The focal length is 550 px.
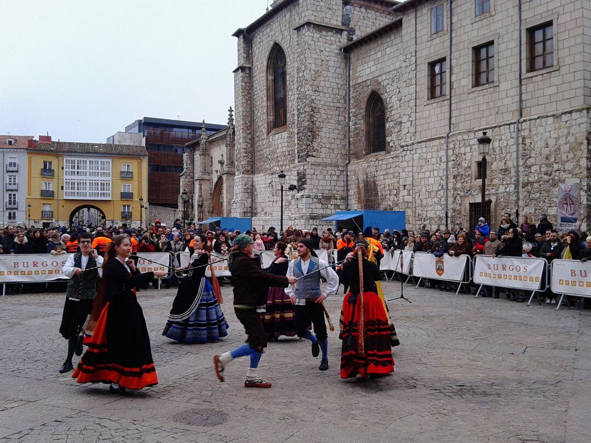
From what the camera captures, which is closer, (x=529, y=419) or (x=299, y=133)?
(x=529, y=419)

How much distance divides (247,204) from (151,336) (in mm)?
24831

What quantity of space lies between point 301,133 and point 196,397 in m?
23.4

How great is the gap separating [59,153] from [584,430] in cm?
6242

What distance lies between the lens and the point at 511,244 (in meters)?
13.4

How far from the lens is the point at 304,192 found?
1101 inches

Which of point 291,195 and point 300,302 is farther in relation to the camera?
point 291,195

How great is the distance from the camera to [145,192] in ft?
208

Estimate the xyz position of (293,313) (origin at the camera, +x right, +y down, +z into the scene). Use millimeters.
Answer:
(-39, 1451, 8648)

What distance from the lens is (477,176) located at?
20078 millimetres

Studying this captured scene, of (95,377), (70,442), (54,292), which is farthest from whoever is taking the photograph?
(54,292)

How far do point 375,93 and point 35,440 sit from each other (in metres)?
24.4

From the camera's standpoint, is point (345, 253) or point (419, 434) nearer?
point (419, 434)

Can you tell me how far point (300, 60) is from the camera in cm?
2814

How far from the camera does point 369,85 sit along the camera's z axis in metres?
26.9

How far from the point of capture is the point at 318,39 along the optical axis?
91.9 ft

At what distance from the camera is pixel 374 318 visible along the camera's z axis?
6.18 meters

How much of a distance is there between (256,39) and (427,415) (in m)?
31.3

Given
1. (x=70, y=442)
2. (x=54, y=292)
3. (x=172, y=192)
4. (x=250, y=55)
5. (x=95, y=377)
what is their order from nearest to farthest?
(x=70, y=442)
(x=95, y=377)
(x=54, y=292)
(x=250, y=55)
(x=172, y=192)

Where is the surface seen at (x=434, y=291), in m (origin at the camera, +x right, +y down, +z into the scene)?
(3.80, 1.92, 14.99)

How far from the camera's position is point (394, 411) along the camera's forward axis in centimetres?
514

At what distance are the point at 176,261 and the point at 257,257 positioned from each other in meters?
8.33

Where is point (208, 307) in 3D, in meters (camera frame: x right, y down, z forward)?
(-1.36, 1.33, 8.54)
